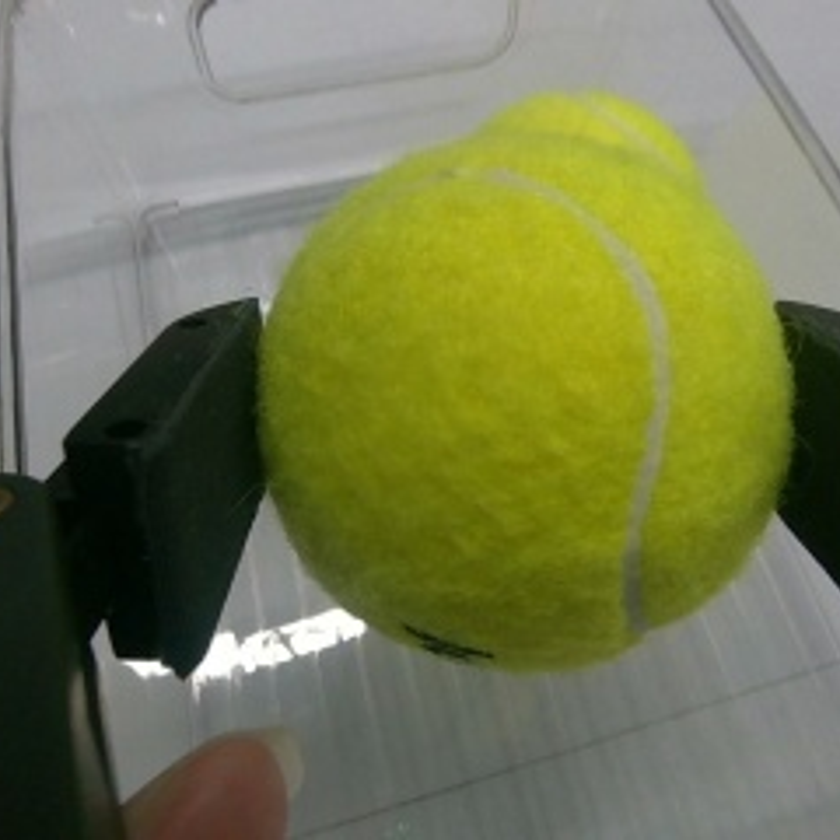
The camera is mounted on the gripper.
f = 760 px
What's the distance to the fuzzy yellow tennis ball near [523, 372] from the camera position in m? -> Roughly 0.080 meters.
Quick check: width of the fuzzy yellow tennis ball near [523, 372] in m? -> Roughly 0.066 meters.
